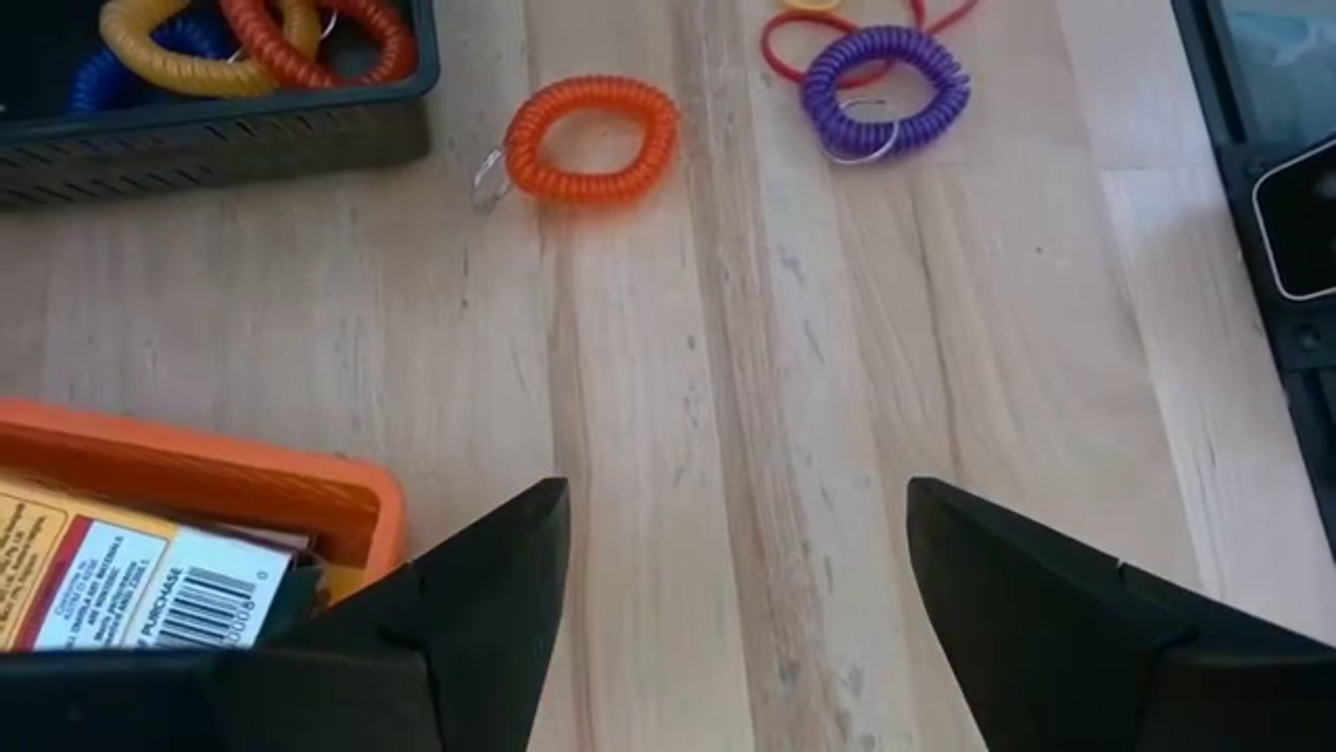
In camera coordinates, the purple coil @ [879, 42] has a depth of 0.219 metres.
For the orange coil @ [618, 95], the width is 0.051 metres.
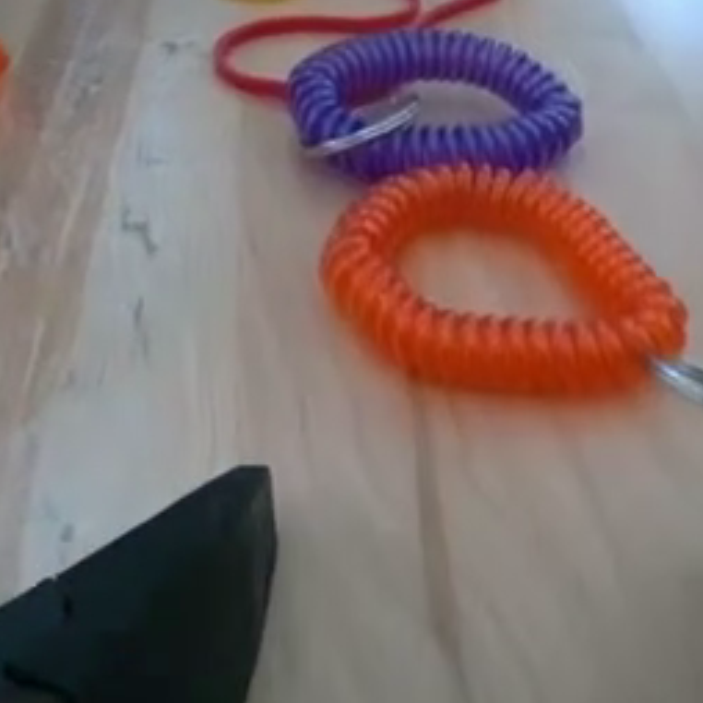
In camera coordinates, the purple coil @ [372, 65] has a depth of 0.176 metres.
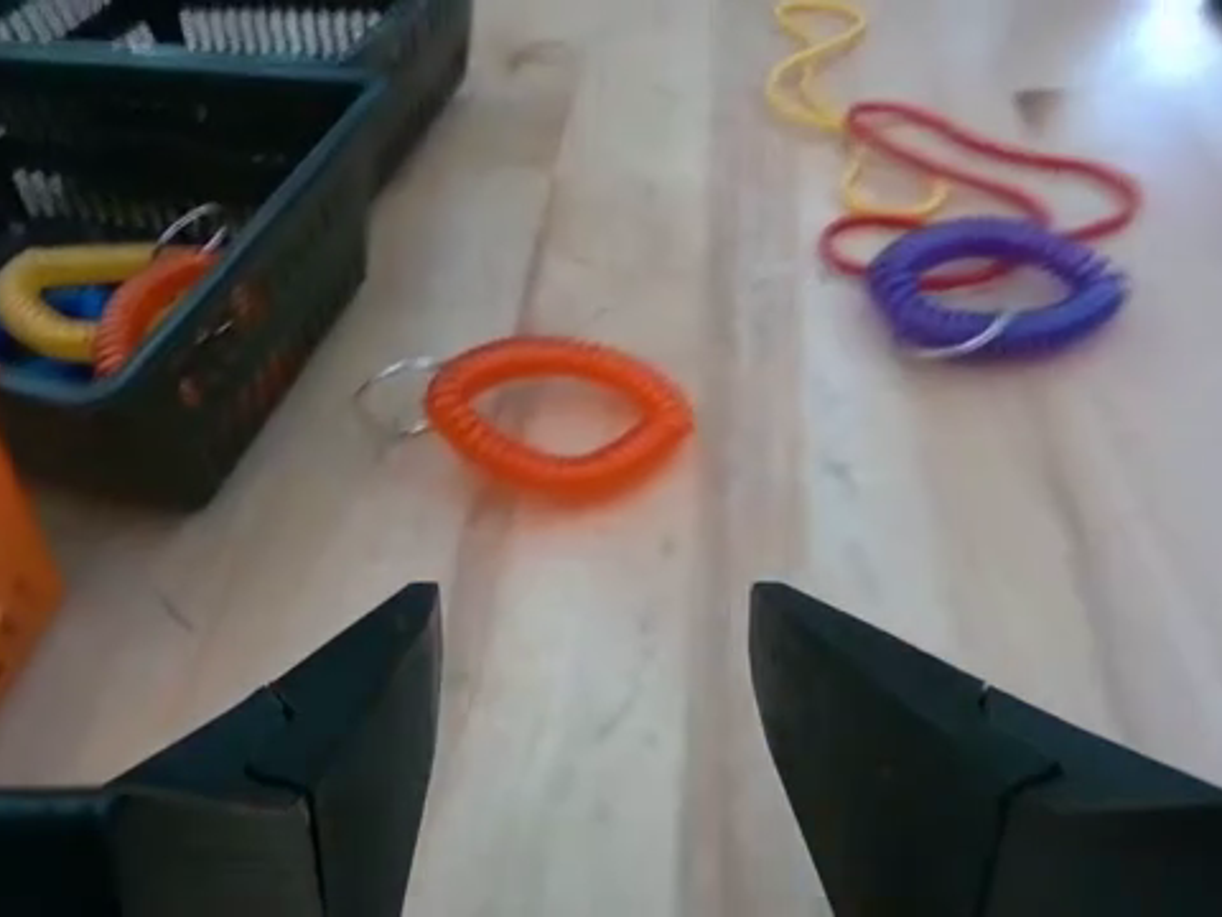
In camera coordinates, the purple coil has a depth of 0.186 metres.
